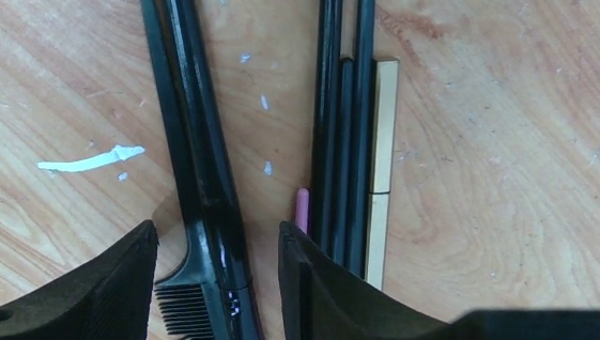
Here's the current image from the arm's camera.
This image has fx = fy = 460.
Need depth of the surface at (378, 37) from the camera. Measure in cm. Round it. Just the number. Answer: 13
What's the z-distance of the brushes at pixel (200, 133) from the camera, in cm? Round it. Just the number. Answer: 13
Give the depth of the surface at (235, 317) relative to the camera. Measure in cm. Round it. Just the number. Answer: 16
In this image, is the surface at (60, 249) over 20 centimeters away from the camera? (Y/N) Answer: N.
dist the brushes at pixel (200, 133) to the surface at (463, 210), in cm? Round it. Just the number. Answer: 9
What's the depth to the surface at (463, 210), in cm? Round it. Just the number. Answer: 16
